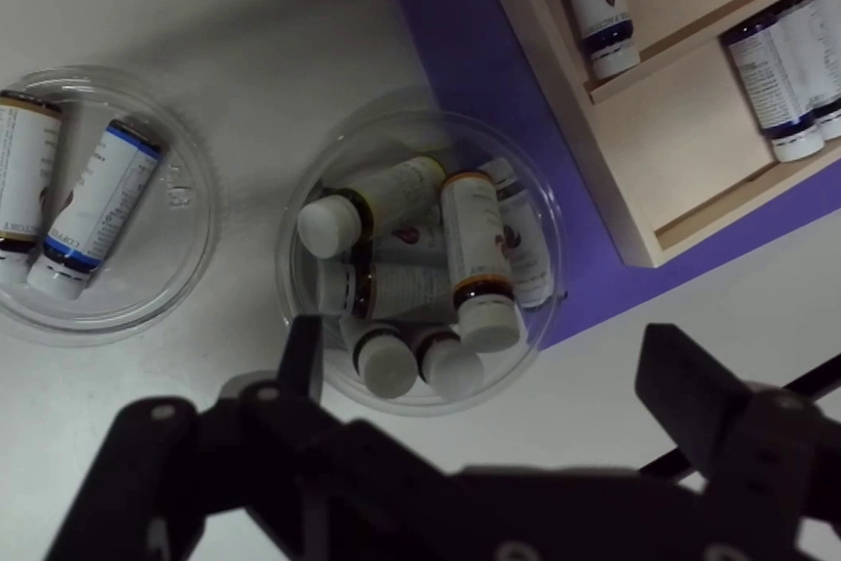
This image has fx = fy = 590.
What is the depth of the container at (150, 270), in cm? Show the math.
Real size ≈ 12.4 cm
Edges: (24, 77), (112, 340)
Size in the image = √((112 - 24)² + (340 - 77)²) = 277 px
Distance from the camera = focal length × real size / size in the image = 590 × 12.4 / 277 = 26.4 cm
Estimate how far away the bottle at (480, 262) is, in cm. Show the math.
Real size ≈ 2.2 cm
Edges: (449, 267), (506, 258)
Size in the image = √((506 - 449)² + (267 - 258)²) = 58 px
Distance from the camera = focal length × real size / size in the image = 590 × 2.2 / 58 = 22.4 cm
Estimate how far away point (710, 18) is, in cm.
32.0
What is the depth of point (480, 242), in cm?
22.9
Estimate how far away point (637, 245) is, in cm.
30.2
